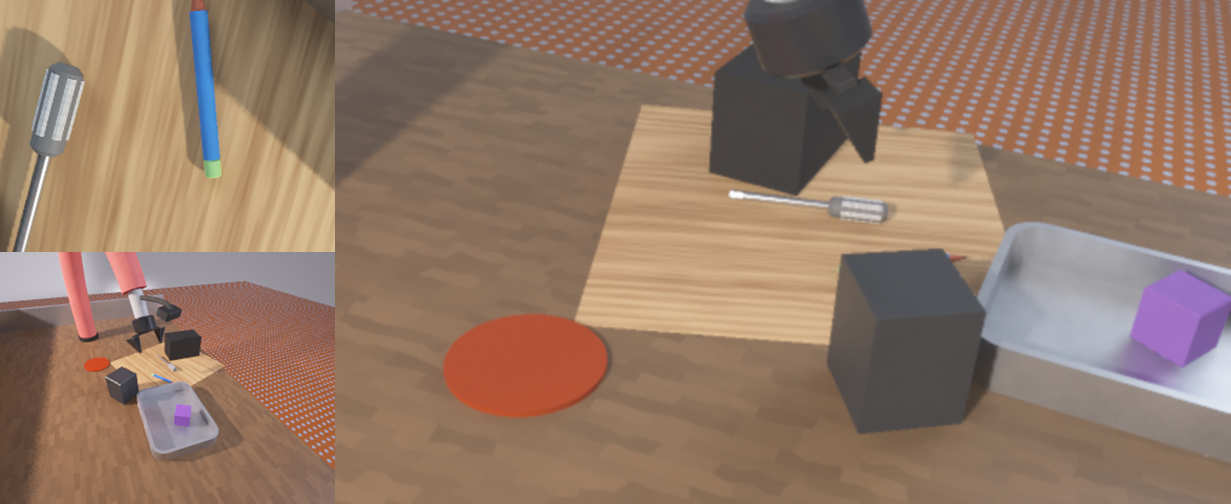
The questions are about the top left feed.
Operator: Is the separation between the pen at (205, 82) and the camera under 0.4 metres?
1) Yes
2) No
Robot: 1
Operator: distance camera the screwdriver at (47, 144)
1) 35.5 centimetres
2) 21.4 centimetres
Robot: 2
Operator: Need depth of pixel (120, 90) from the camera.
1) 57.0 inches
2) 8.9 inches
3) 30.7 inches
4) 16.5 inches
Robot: 2
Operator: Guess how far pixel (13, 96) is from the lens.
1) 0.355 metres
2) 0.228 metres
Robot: 2
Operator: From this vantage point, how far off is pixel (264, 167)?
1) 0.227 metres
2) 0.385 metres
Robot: 1
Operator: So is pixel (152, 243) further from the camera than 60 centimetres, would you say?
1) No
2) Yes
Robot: 1
